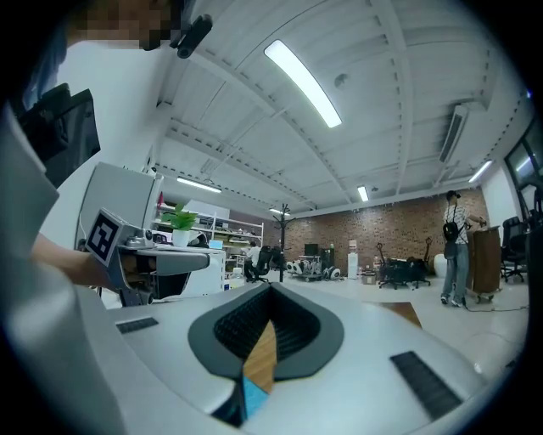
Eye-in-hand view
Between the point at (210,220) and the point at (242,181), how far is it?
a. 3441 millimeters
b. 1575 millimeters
b. 1575 millimeters
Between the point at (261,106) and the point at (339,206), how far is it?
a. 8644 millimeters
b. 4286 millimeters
b. 4286 millimeters
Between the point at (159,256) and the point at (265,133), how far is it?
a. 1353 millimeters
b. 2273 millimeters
b. 2273 millimeters
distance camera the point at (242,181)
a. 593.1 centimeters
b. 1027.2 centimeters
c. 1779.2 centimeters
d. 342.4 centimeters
d. 342.4 centimeters
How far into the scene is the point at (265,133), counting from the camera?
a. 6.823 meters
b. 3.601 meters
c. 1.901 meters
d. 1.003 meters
c. 1.901 meters
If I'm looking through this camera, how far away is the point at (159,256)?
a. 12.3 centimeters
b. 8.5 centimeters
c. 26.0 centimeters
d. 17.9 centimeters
a. 12.3 centimeters
